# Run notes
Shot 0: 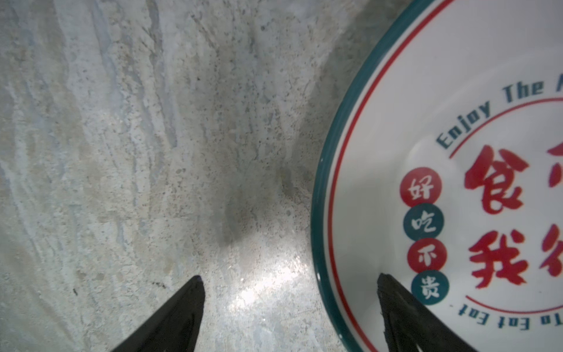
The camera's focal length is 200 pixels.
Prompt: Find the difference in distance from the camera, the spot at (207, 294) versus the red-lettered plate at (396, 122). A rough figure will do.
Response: Around 36 millimetres deeper.

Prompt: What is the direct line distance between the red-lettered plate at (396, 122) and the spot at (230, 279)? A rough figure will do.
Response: Roughly 115 millimetres in a straight line.

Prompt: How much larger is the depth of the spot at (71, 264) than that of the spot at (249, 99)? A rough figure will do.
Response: The spot at (71, 264) is farther by 26 millimetres.

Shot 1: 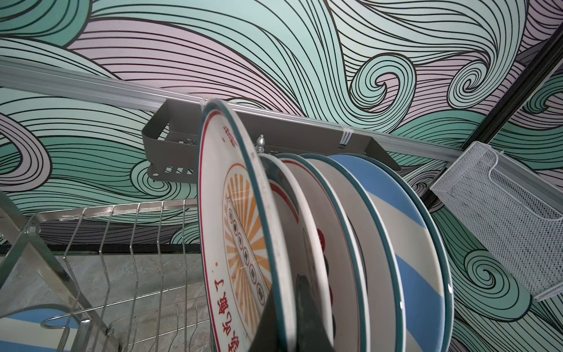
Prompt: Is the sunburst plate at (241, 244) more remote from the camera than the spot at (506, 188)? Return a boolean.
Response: False

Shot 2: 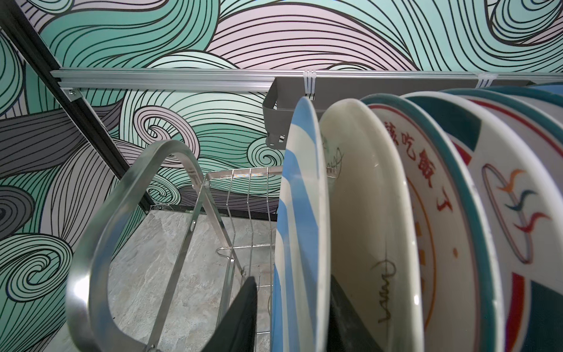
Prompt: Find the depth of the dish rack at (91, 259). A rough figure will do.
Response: Around 110 millimetres.

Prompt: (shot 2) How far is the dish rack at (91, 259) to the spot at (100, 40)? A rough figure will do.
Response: Approximately 469 millimetres.

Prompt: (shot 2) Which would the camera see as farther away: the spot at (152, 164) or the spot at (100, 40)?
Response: The spot at (100, 40), I'd say.

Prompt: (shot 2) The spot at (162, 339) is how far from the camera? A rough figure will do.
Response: Its depth is about 402 millimetres.

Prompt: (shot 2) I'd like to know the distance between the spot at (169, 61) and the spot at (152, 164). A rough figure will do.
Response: ~326 millimetres

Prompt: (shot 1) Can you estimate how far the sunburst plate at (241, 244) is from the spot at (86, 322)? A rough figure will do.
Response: 301 millimetres or so.

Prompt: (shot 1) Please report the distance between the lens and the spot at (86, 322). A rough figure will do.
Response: 274 millimetres from the camera.

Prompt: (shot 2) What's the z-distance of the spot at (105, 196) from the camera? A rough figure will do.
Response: I'd say 556 millimetres.

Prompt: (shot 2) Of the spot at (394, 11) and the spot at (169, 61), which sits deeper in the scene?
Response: I think the spot at (169, 61).

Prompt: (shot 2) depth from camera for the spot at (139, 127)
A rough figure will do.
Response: It's about 505 millimetres away.

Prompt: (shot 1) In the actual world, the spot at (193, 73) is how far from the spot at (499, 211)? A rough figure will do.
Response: Estimated: 647 millimetres.

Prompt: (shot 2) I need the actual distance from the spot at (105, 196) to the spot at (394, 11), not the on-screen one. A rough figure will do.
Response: About 782 millimetres, straight-line.

